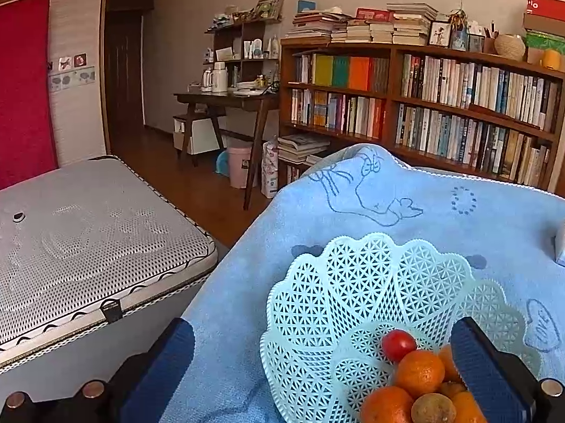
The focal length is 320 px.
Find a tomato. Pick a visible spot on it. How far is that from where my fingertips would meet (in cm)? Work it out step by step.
Where the fingertips would meet: pixel (319, 315), depth ≈ 13.1 cm
Tomato: pixel (397, 342), depth ≈ 23.1 cm
Forward = object depth − fingertip depth = 23.1 − 13.1 = 10.0 cm
Right of the fingertips ≈ 5.9 cm
Down from the fingertips ≈ 5.0 cm
Distance = √(forward² + right² + down²) = √(10.0² + 5.9² + 5.0²) = 12.6 cm
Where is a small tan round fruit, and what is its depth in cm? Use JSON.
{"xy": [432, 413], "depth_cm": 16.0}
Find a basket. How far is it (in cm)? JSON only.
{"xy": [336, 303], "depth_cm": 26.6}
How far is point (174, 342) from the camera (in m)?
0.093
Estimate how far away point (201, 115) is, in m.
2.767
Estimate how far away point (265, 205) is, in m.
2.203
